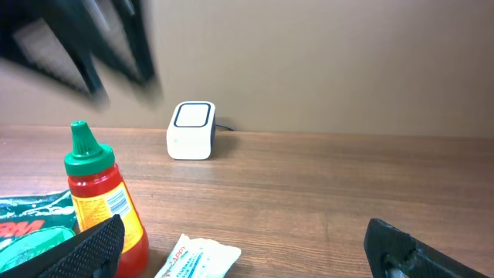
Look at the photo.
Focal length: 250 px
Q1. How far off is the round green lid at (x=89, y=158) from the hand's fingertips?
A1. 18.6 cm

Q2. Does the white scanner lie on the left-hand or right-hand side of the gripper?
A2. Left

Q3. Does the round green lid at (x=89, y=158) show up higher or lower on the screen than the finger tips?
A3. Higher

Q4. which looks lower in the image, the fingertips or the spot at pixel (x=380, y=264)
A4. The spot at pixel (x=380, y=264)

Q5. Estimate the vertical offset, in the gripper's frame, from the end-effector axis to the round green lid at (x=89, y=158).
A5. Down by 3.7 cm

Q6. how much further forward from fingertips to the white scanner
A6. 41.2 cm

